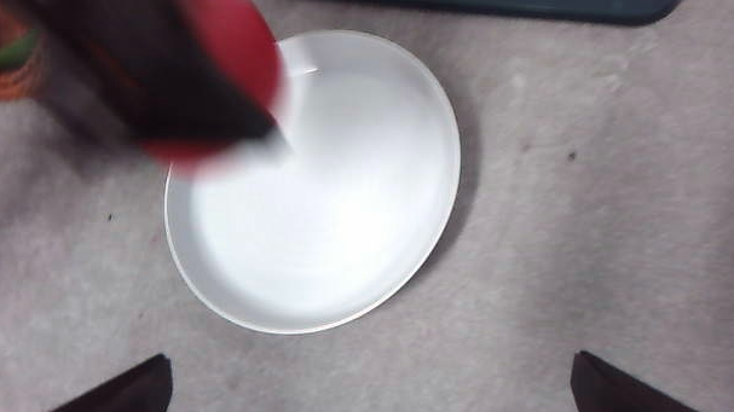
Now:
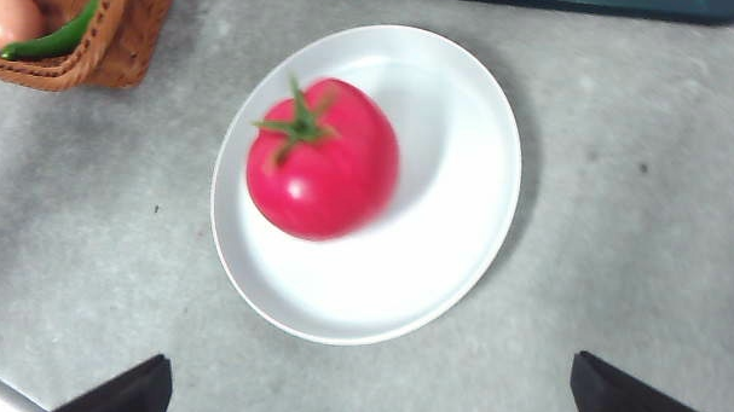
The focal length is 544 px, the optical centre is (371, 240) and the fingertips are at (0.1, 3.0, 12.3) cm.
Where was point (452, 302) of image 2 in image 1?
[399, 287]
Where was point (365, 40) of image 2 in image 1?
[314, 47]
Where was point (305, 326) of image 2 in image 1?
[259, 320]
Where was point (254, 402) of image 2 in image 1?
[211, 401]
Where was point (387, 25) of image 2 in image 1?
[334, 33]
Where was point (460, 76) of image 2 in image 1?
[404, 78]
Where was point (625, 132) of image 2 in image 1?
[554, 124]
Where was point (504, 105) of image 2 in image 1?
[445, 103]
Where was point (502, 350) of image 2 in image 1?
[449, 331]
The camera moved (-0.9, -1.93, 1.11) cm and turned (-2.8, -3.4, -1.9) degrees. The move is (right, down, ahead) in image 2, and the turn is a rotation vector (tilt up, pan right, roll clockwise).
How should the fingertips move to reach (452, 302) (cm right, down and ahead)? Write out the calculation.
In image 1: (399, 287)
Lens distortion: small
Without the rotation = (399, 287) rotated by (2.8, 3.4, 1.9) degrees = (430, 262)
Disparity in y = 262 - 302 = -40 px
Pixels from centre = 262 - 240 = 22 px
Depth = (focal length * move down - pixels from centre * move ahead) / disparity = (544 * (-1.93) - 22 * 1.11) / (-40) = (-1049.92 - 24.42) / (-40) = -1074.34 / (-40) = 26.9 cm
Right of the camera = (x - centre x) * depth / focal length = (452 - 371) * 26.9 / 544 = 4.0 cm
Down from the camera = (y - centre y) * depth / focal length = (302 - 240) * 26.9 / 544 = 3.1 cm
Offset = (right, down, depth) - fingertips = (4.0, 3.1, 26.9) - (0.1, 3.0, 12.3) = (3.9, 0.1, 14.6) cm
Between the fingers? no
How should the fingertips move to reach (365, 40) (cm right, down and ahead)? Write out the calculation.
In image 1: (314, 47)
Lens distortion: small
Without the rotation = (314, 47) rotated by (2.8, 3.4, 1.9) degrees = (353, 16)
Disparity in y = 16 - 40 = -24 px
Pixels from centre = 16 - 240 = -224 px
Depth = (focal length * move down - pixels from centre * move ahead) / disparity = (544 * (-1.93) - (-224) * 1.11) / (-24) = (-1049.92 - (-248.64)) / (-24) = -801.28 / (-24) = 33.4 cm
Right of the camera = (x - centre x) * depth / focal length = (365 - 371) * 33.4 / 544 = -0.4 cm
Down from the camera = (y - centre y) * depth / focal length = (40 - 240) * 33.4 / 544 = -12.3 cm
Offset = (right, down, depth) - fingertips = (-0.4, -12.3, 33.4) - (0.1, 3.0, 12.3) = (-0.5, -15.3, 21.1) cm
Between the fingers? no
